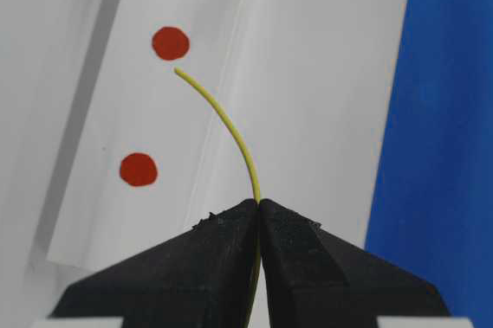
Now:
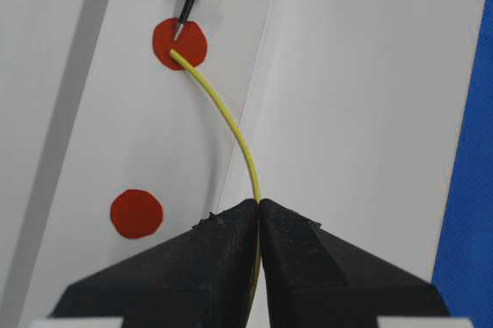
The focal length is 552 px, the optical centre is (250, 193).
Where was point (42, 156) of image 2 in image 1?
[99, 15]
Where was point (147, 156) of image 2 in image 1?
[177, 5]
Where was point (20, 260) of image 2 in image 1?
[83, 87]
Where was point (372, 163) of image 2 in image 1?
[339, 28]
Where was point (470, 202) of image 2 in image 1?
[413, 60]
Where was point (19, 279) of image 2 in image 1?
[82, 100]
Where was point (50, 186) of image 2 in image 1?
[106, 32]
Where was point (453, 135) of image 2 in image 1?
[399, 11]
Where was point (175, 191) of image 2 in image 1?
[197, 29]
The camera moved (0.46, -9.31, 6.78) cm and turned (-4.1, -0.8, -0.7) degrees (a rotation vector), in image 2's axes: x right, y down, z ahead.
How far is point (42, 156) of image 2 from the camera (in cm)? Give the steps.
Match in image 1: (99, 15)
Lens distortion: small
Corrected for the turn = (99, 15) rotated by (4.1, 0.8, 0.7) degrees = (106, -31)
Shift in y = -31 - 156 = -187 px
Pixels from centre = -31 - 193 = -224 px
Depth = (focal length × move down - pixels from centre × move ahead) / shift = (552 × (-9.31) - (-224) × 6.78) / (-187) = (-5139.12 - (-1518.72)) / (-187) = -3620.4 / (-187) = 19.4 cm
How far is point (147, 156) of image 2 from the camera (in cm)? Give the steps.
Match in image 1: (177, 5)
Lens distortion: small
Corrected for the turn = (177, 5) rotated by (4.1, 0.8, 0.7) degrees = (186, -41)
Shift in y = -41 - 156 = -197 px
Pixels from centre = -41 - 193 = -234 px
Depth = (focal length × move down - pixels from centre × move ahead) / shift = (552 × (-9.31) - (-234) × 6.78) / (-197) = (-5139.12 - (-1586.52)) / (-197) = -3552.6 / (-197) = 18.0 cm
